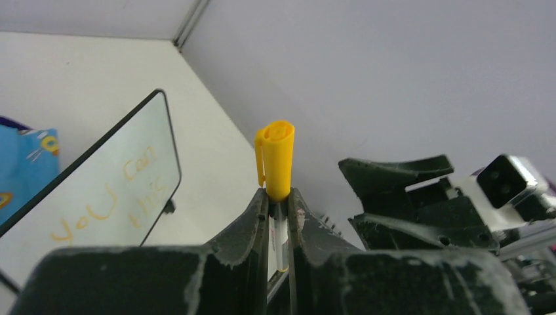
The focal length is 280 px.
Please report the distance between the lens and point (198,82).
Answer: 839 millimeters
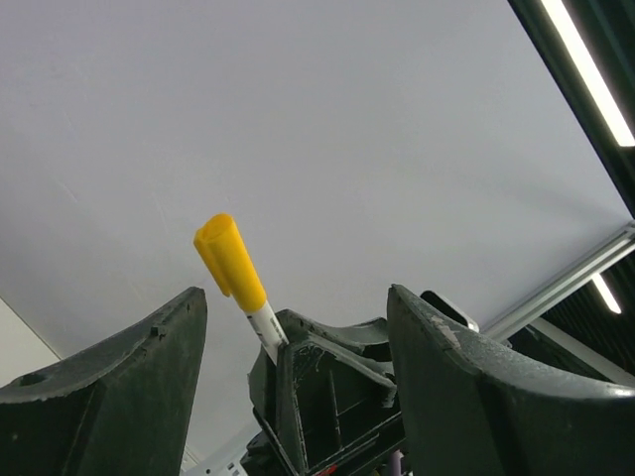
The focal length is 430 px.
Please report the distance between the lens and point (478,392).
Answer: 72 millimeters
